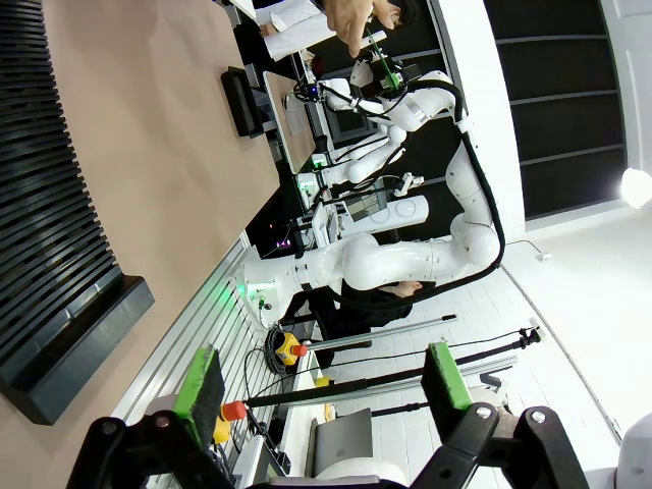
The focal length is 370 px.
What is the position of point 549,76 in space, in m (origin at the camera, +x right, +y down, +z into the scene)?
(3.220, -2.487, 4.184)

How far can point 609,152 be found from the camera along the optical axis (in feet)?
14.859

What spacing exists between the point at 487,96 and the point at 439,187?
149.7 centimetres

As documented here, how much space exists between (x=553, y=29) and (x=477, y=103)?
1834 mm

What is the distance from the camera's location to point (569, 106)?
4328mm

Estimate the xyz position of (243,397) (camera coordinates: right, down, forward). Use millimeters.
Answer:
(-200, 363, 845)

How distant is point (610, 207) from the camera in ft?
15.648

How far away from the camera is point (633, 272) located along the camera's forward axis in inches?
129.80

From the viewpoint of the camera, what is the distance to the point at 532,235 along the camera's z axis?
16.131ft

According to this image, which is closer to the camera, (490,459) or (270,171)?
(490,459)

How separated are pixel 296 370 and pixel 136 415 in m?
0.756

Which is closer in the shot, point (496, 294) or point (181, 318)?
point (181, 318)

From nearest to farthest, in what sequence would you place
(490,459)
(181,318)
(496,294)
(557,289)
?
(490,459)
(181,318)
(557,289)
(496,294)

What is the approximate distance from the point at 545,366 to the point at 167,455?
3.472 meters

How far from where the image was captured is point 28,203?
220mm

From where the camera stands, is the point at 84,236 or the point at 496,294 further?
the point at 496,294

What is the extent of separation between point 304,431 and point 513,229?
16.067ft

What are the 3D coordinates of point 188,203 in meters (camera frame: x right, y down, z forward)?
(-0.212, -0.073, 0.546)

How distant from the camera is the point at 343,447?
107.1cm

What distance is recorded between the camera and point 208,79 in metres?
0.709

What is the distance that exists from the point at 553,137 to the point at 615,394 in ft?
12.724

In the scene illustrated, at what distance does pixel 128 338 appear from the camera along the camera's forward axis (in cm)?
34.4

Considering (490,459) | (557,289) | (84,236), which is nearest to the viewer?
(490,459)
